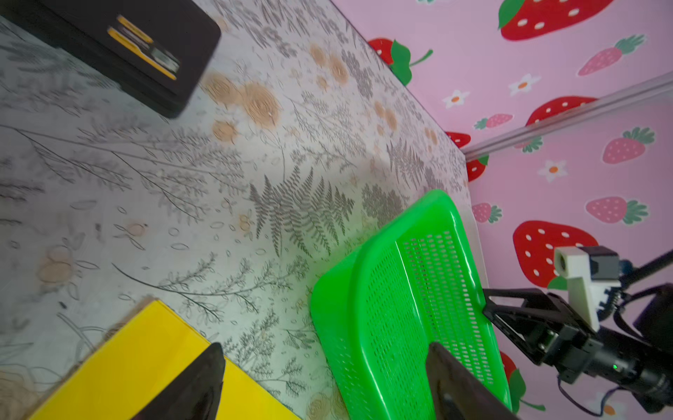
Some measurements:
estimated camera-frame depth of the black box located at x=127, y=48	0.15 metres.
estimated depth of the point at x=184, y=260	0.18 metres.
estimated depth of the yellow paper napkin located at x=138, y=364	0.15 metres.
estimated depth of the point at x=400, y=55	0.50 metres.
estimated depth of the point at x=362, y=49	0.42 metres.
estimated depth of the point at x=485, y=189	0.78 metres.
